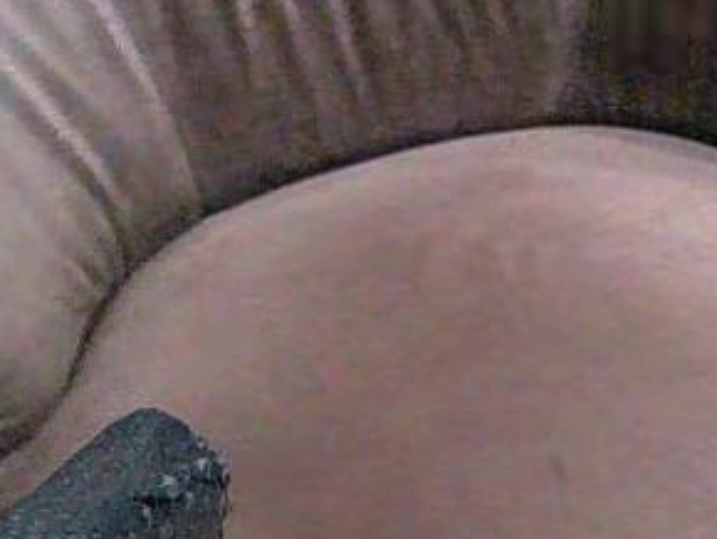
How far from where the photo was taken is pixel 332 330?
2.100ft

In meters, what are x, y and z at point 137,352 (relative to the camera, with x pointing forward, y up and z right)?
(0.671, -0.055, -0.143)

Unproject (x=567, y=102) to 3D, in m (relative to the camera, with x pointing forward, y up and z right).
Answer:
(0.855, 0.138, 0.174)

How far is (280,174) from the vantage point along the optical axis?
818 millimetres

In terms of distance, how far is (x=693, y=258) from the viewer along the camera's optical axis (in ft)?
2.18

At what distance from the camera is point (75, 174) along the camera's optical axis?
2.255ft

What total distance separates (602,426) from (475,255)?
181mm

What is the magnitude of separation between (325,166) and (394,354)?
10.26 inches

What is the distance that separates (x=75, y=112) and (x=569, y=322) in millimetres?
344

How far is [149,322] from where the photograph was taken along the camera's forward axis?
0.70 m

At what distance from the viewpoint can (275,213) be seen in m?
0.78

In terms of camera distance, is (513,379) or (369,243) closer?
(513,379)

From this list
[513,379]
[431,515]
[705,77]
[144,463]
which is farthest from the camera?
[705,77]

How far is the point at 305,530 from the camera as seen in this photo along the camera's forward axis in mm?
518

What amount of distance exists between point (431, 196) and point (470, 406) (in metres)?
0.24

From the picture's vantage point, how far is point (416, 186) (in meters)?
0.78

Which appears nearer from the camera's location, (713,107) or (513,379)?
(513,379)

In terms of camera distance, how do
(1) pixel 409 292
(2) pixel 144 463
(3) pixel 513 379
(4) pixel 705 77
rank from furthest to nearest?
(4) pixel 705 77 → (1) pixel 409 292 → (3) pixel 513 379 → (2) pixel 144 463

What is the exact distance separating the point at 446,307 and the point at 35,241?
0.827 feet

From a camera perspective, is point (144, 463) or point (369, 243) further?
point (369, 243)

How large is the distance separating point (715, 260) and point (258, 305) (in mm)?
305

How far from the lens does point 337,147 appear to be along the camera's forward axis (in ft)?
2.70

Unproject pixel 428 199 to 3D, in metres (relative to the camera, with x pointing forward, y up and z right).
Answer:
(0.760, 0.051, 0.052)
